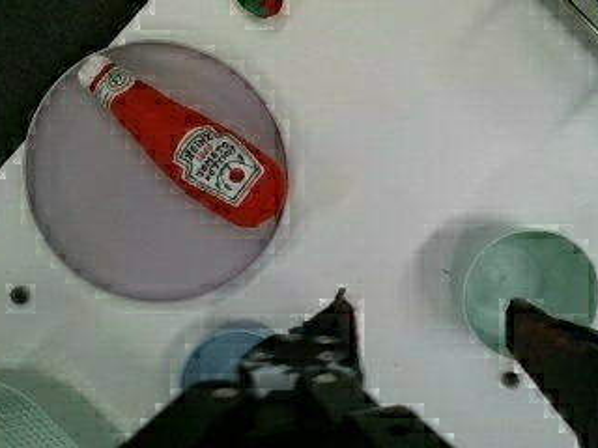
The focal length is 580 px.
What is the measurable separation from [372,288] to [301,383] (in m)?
0.464

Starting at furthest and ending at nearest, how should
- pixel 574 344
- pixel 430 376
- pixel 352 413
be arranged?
1. pixel 430 376
2. pixel 574 344
3. pixel 352 413

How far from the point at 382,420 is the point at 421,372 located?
0.503m

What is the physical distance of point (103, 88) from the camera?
0.541m

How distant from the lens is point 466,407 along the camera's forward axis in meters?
0.560

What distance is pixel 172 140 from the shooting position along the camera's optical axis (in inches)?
20.65

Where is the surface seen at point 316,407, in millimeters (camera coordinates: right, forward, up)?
(3, 96, -31)

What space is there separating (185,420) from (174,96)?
0.509 metres

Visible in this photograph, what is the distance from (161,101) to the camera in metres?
0.535

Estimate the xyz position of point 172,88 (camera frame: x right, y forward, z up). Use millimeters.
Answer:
(-123, 567, 132)

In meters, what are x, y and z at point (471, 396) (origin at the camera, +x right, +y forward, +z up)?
(0.169, 0.560, -0.169)

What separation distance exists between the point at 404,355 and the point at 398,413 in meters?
0.494

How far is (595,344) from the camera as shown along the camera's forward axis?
5.15 inches

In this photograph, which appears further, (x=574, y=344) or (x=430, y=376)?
(x=430, y=376)

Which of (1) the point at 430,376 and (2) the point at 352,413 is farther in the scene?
(1) the point at 430,376

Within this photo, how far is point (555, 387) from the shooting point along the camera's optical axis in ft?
0.466

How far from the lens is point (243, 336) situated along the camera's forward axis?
22.13 inches

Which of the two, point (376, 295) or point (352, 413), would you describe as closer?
point (352, 413)

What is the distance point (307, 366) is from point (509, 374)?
0.502 metres

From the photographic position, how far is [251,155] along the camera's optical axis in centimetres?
52.2

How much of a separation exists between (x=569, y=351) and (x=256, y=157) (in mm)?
412

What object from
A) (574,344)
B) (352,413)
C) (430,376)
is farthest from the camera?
(430,376)

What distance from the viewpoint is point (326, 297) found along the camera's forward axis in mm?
565
